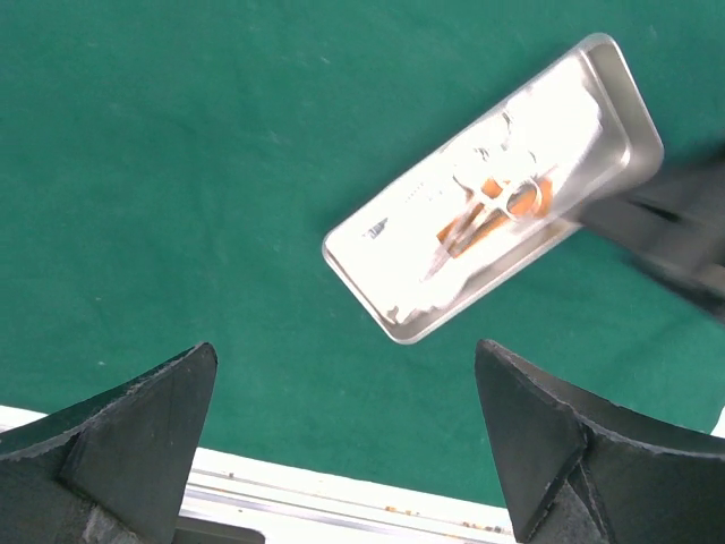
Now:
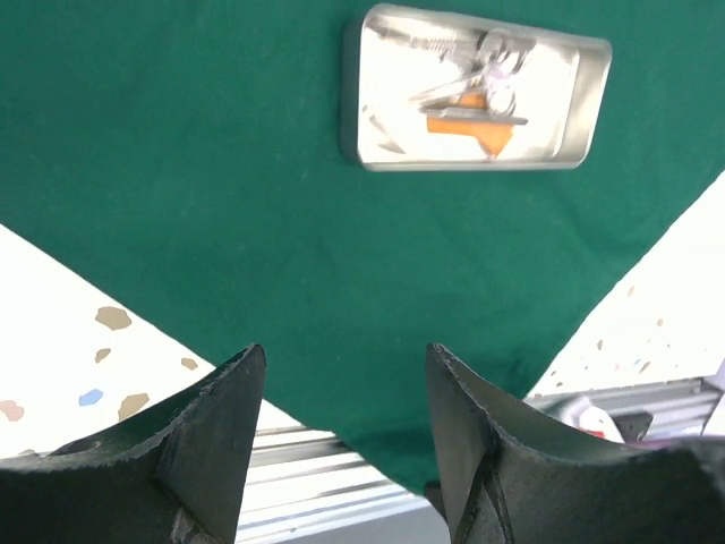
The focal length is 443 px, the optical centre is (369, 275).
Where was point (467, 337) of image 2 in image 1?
hidden
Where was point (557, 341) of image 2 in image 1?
hidden
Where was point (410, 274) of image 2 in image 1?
hidden
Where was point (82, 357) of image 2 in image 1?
hidden
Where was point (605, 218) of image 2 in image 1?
out of view
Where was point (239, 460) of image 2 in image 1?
on the gripper
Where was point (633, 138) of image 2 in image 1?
out of view
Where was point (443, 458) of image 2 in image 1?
on the gripper
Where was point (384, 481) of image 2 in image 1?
out of view
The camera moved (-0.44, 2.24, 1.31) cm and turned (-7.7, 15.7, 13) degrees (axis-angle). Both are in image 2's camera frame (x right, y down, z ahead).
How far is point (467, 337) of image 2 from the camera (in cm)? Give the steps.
In image 1: hidden, so can't triangulate
Estimated depth ~ 40.4 cm
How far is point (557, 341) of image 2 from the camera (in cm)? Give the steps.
In image 1: hidden, so can't triangulate
Estimated depth ~ 47.0 cm
